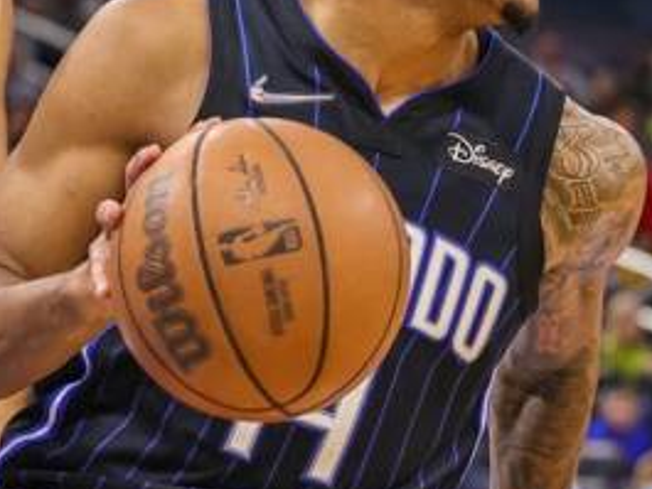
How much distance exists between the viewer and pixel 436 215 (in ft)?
12.3

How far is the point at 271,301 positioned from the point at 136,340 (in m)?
0.17

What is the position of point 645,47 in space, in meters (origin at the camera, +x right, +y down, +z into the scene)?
(2.54, -1.57, 22.48)

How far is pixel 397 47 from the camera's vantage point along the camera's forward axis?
3852mm

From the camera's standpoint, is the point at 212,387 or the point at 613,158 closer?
the point at 212,387

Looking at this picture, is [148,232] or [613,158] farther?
[613,158]

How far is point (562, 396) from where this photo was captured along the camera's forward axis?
14.2 ft

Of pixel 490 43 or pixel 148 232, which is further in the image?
pixel 490 43

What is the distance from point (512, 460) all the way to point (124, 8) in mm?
1109

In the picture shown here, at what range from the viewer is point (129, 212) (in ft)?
10.8

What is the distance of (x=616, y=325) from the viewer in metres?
14.7

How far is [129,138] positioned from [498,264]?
536mm

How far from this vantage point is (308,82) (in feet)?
12.4

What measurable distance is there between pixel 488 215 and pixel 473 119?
146 mm

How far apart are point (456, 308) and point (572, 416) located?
630mm

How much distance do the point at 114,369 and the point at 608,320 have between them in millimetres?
11307

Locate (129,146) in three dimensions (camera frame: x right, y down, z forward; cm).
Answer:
(-26, -13, 369)

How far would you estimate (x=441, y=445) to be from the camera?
12.6 ft

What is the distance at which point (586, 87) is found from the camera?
68.8 ft

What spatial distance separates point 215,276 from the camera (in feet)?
10.7

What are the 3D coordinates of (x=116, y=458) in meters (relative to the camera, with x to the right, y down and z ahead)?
(-0.28, 0.28, 3.69)
